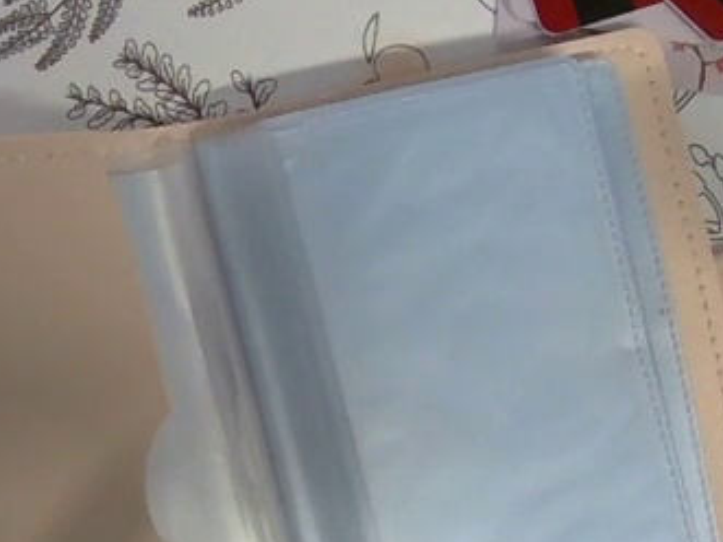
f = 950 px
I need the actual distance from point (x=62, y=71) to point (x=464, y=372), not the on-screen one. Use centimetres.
About 7.8 cm.
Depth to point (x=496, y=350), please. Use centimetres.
That's 15.2 cm.
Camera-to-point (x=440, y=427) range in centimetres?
Maybe 14.9 cm.
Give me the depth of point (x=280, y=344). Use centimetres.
Depth: 14.3 cm.
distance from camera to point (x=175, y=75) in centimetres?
About 14.9 cm.
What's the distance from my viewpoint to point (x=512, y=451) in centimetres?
Approximately 15.2 cm.
